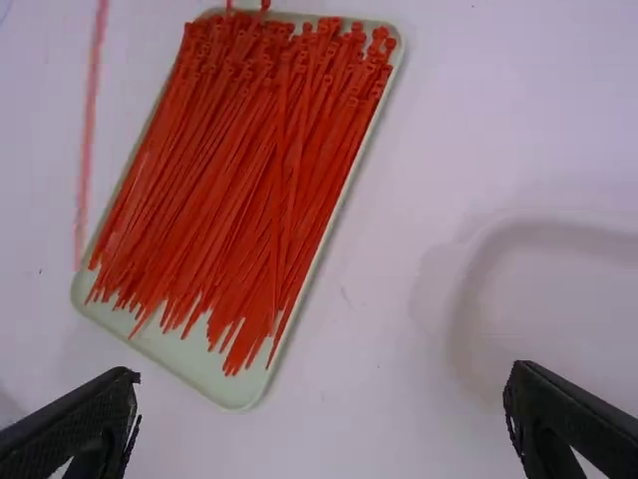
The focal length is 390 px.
How far forward must the end effector still travel before its fingertips draw level with the heaped tray at (186, 358)? Use a full sentence.
Counting only the direction the gripper points, the heaped tray at (186, 358) is ahead of the jaw tips by 8.3 in.
Is the heaped tray at (186, 358) sitting left or right of the fingertips? Use a full sentence.
Measured against the claw, the heaped tray at (186, 358) lies left.
